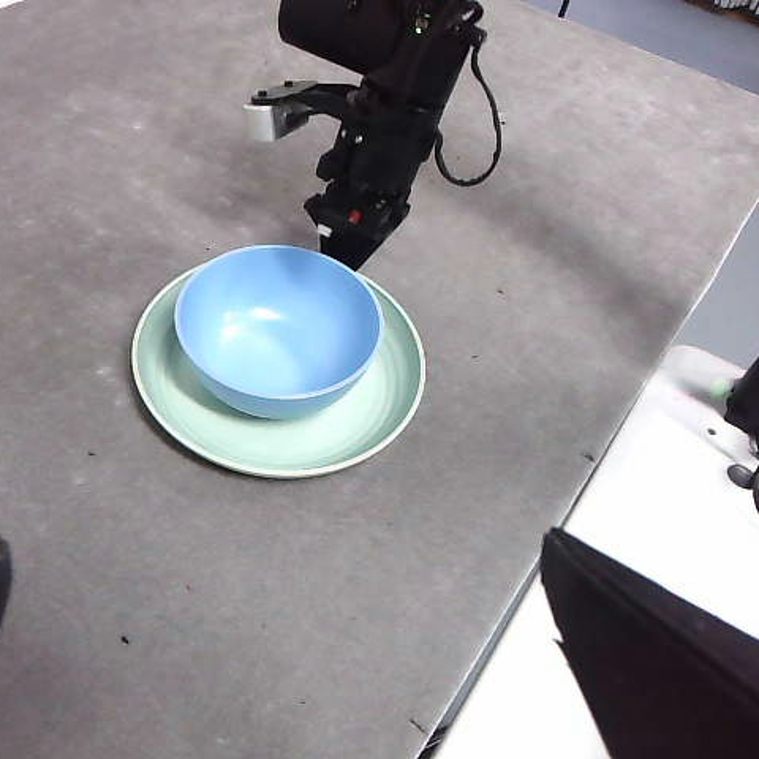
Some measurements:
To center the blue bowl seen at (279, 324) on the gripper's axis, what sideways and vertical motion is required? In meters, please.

0.001 meters to the left / 0.076 meters down

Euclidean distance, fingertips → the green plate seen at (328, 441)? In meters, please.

roughly 0.349 meters

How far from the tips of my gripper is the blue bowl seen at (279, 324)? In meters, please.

roughly 0.412 meters

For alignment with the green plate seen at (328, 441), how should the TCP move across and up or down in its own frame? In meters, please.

0.031 meters to the right / 0.131 meters down

